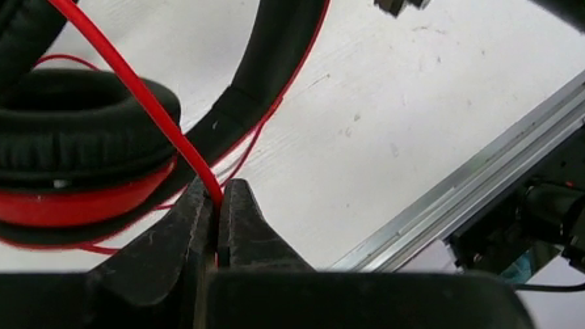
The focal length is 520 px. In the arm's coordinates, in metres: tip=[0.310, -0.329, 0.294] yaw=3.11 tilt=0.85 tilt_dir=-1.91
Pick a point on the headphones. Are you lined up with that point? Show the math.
Headphones: at (54, 151)
Spot straight below the gripper: (123, 124)
Gap right in the picture ≈ -0.046 m
Gap up in the picture ≈ 0.009 m, ignoring height (the point only appears below the landing spot because of the viewpoint)
Picture right, in the arm's axes = (cos(yaw), sin(yaw)) = (cos(3.11), sin(3.11)) = (-1.000, 0.032)
Picture up, in the arm's axes = (-sin(yaw), cos(yaw)) = (-0.032, -1.000)
Move = gap right × picture right + gap up × picture up = -0.046 × (-1.000, 0.032) + 0.009 × (-0.032, -1.000) = (0.046, -0.010) m
Goal = tip + move = (0.310, -0.329) + (0.046, -0.010) = (0.356, -0.339) m
Distance to move = √(0.046² + (-0.010)²) = 0.047 m
Lined up (within 0.02 m)? 0.047 ≥ 0.02, so no
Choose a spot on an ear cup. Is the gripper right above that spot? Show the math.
Ear cup: at (21, 26)
Spot straight below the gripper: (123, 124)
Gap right in the picture ≈ -0.053 m
Gap up in the picture ≈ 0.045 m
Picture right, in the arm's axes = (cos(yaw), sin(yaw)) = (cos(3.11), sin(3.11)) = (-1.000, 0.032)
Picture up, in the arm's axes = (-sin(yaw), cos(yaw)) = (-0.032, -1.000)
Move = gap right × picture right + gap up × picture up = -0.053 × (-1.000, 0.032) + 0.045 × (-0.032, -1.000) = (0.052, -0.047) m
Goal = tip + move = (0.310, -0.329) + (0.052, -0.047) = (0.362, -0.376) m
Distance to move = √(0.052² + (-0.047)²) = 0.070 m
Lined up (within 0.02 m)? 0.070 ≥ 0.02, so no
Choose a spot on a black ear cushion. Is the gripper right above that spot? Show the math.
Black ear cushion: at (71, 125)
Spot straight below the gripper: (123, 124)
Gap right in the picture ≈ -0.041 m
Gap up in the picture ≈ 0.017 m
Picture right, in the arm's axes = (cos(yaw), sin(yaw)) = (cos(3.11), sin(3.11)) = (-1.000, 0.032)
Picture up, in the arm's axes = (-sin(yaw), cos(yaw)) = (-0.032, -1.000)
Move = gap right × picture right + gap up × picture up = -0.041 × (-1.000, 0.032) + 0.017 × (-0.032, -1.000) = (0.040, -0.018) m
Goal = tip + move = (0.310, -0.329) + (0.040, -0.018) = (0.350, -0.347) m
Distance to move = √(0.040² + (-0.018)²) = 0.044 m
Lined up (within 0.02 m)? 0.044 ≥ 0.02, so no
